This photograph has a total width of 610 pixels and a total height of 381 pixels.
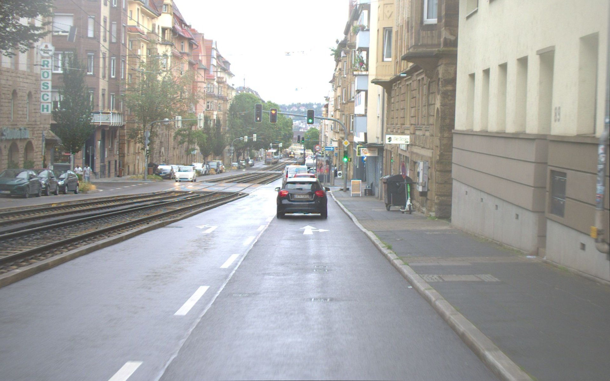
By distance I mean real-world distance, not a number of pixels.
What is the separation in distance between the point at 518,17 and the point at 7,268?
36.7ft

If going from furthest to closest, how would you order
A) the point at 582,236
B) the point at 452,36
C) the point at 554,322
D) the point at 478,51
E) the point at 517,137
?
the point at 452,36 → the point at 478,51 → the point at 517,137 → the point at 582,236 → the point at 554,322

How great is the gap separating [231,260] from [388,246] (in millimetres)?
4423

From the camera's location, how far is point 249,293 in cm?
1419

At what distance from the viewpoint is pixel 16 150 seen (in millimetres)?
67245

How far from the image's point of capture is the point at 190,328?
427 inches

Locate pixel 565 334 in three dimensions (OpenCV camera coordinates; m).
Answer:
(2.42, 1.36, 10.03)

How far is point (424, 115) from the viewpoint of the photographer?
43726 mm

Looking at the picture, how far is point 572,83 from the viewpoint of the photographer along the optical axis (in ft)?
55.4

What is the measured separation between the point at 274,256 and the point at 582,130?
6.59 metres

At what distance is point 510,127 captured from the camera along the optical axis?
75.7ft

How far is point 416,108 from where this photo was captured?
48649 mm

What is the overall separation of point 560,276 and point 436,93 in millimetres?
24168

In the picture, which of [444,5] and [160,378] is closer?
[160,378]

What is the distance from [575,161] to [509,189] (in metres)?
5.74

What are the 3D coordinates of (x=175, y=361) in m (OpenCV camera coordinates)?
(-1.06, 1.45, 9.06)

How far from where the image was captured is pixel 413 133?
162ft

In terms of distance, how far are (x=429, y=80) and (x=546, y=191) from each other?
24.8 metres

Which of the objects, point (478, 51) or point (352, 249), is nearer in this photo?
point (352, 249)

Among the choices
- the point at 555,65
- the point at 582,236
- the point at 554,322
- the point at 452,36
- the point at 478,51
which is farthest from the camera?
the point at 452,36

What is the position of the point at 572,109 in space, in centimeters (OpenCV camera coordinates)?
(418, -119, 1686)

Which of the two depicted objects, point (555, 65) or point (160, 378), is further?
point (555, 65)

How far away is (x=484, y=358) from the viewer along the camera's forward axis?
9.19 metres
